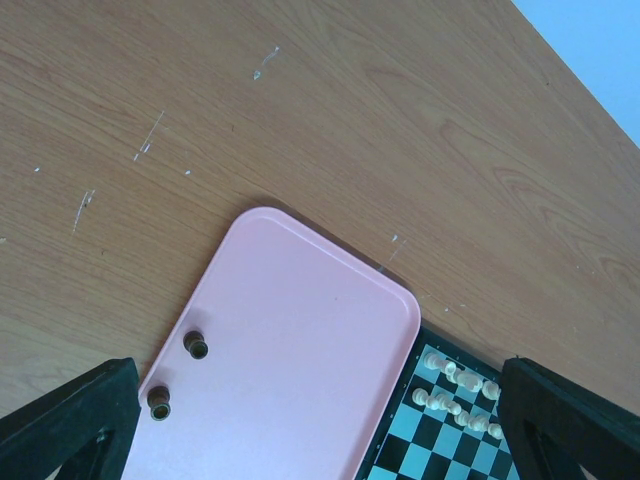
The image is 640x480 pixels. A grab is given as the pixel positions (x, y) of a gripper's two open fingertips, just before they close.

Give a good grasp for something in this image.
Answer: [[132, 405], [183, 392]]

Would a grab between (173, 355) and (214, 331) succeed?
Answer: Yes

